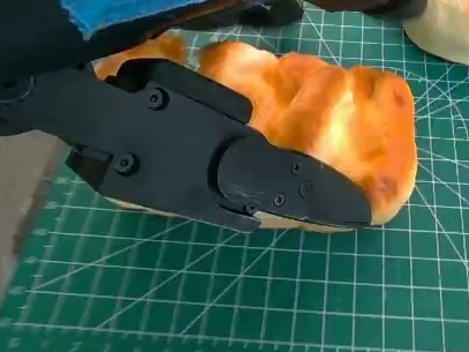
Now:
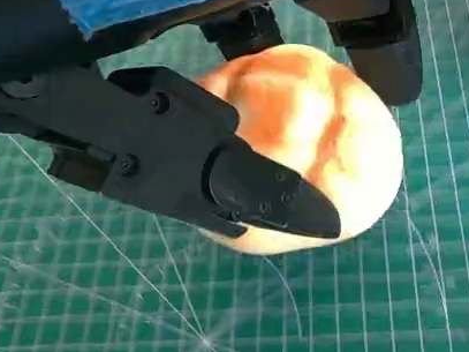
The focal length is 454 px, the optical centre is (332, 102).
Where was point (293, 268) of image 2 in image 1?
[457, 92]
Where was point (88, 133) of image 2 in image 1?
on the gripper
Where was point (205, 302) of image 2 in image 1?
hidden
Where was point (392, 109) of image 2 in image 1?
out of view
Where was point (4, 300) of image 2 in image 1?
hidden
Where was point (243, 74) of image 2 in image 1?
moved
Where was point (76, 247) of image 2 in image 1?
hidden
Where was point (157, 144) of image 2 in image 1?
on the gripper
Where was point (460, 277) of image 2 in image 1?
out of view
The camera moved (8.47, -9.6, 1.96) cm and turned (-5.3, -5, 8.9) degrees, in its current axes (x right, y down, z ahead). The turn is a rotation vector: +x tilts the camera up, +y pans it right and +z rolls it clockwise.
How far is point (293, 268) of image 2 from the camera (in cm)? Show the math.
In image 1: (457, 92)
Lens distortion: small
With the camera's turn undone = (457, 92) rotated by (5.3, 5, -8.9) degrees = (495, 26)
Shift in y = 26 − 268 = -242 px
Pixels from centre = 26 − 102 = -76 px
Depth = (focal length × move down − pixels from centre × move ahead) ÷ shift = (454 × (-9.6) − (-76) × 1.96) ÷ (-242) = (-4358.4 − (-148.96)) ÷ (-242) = -4209.44 ÷ (-242) = 17.4 cm
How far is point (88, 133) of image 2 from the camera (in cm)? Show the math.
In image 1: it moves with the camera, so can't triangulate
Depth by eye ≈ 7.2 cm
